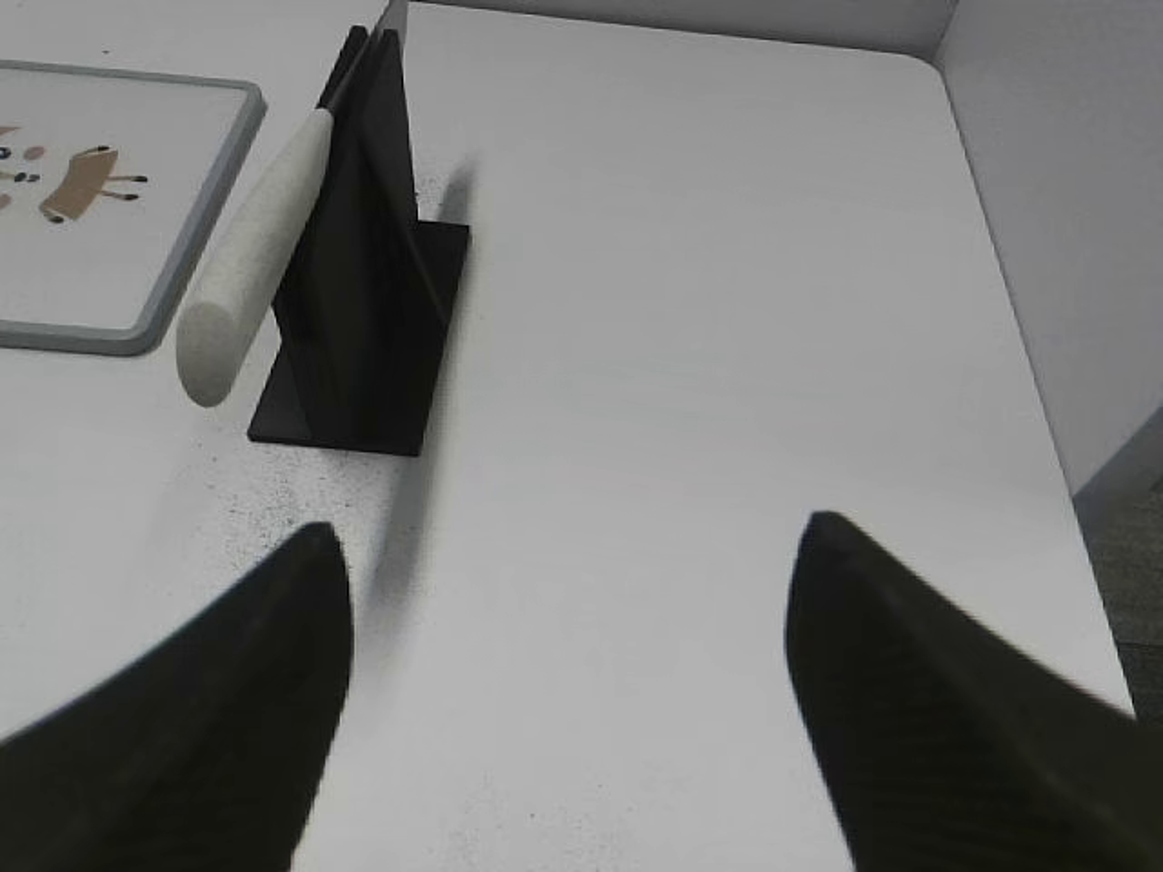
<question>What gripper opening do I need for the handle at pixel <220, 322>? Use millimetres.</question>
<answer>20 mm</answer>
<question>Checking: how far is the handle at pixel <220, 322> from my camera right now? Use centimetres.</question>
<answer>25.3 cm</answer>
